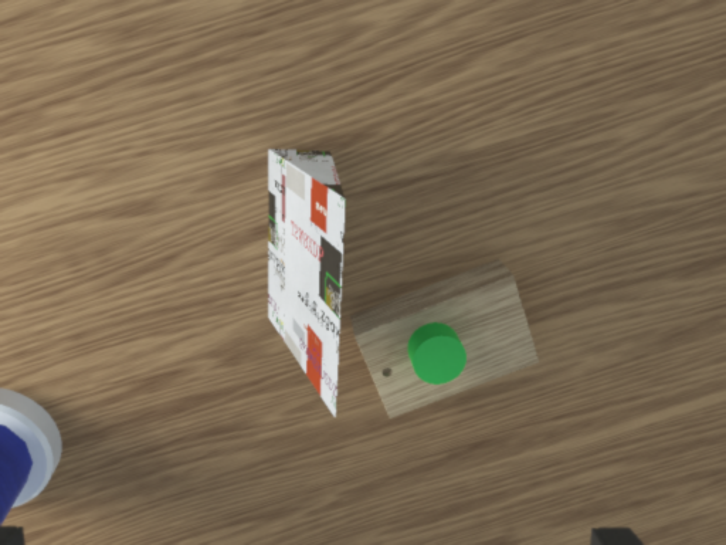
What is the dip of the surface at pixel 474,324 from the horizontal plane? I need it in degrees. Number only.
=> 0
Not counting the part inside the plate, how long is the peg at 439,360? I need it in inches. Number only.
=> 0.8
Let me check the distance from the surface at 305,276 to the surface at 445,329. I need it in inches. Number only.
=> 4.2
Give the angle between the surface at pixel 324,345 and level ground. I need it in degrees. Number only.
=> 72
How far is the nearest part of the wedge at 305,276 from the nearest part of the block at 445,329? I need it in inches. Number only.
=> 0.7
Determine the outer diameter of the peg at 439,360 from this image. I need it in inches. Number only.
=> 1.4
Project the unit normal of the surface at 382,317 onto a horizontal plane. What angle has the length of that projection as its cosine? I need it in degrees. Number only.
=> 1
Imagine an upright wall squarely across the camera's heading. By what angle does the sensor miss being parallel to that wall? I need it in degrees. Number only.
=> 68
